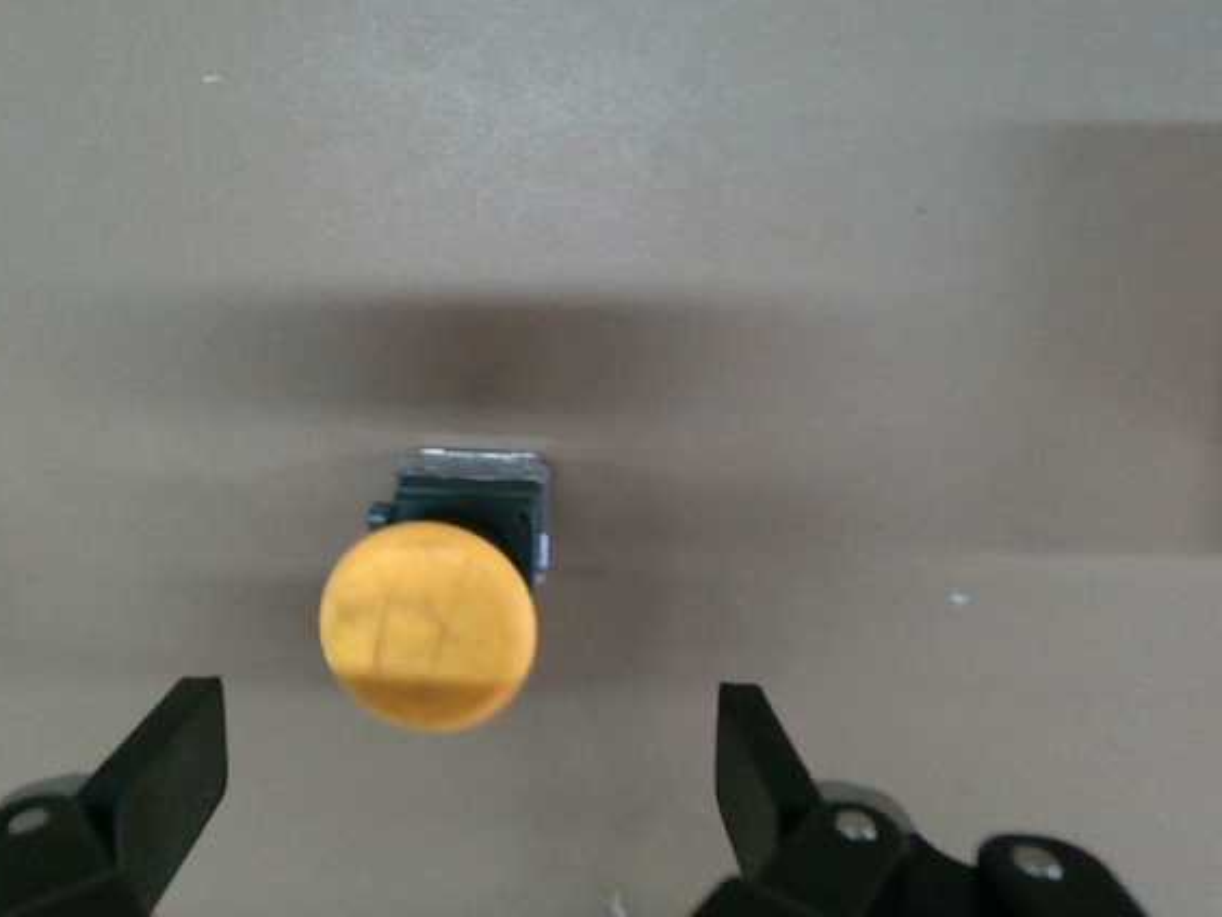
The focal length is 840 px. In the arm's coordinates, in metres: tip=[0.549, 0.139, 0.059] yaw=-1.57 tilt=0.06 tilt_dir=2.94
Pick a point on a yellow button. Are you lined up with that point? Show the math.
Yellow button: at (430, 625)
Where the gripper would land: (478, 705)
Error right in the picture: about -0.007 m
Error up in the picture: about 0.023 m
Picture right, in the arm's axes = (cos(yaw), sin(yaw)) = (cos(-1.57), sin(-1.57)) = (0.001, -1.000)
Picture up, in the arm's axes = (-sin(yaw), cos(yaw)) = (1.000, 0.001)
Move = error right * picture right + error up * picture up = -0.007 * (0.001, -1.000) + 0.023 * (1.000, 0.001) = (0.023, 0.007) m
Goal = tip + move = (0.549, 0.139) + (0.023, 0.007) = (0.572, 0.146) m
Length of the move = sqrt(0.023^2 + 0.007^2) = 0.024 m
Lined up (within 0.02 m)? 0.024 >= 0.02, so no
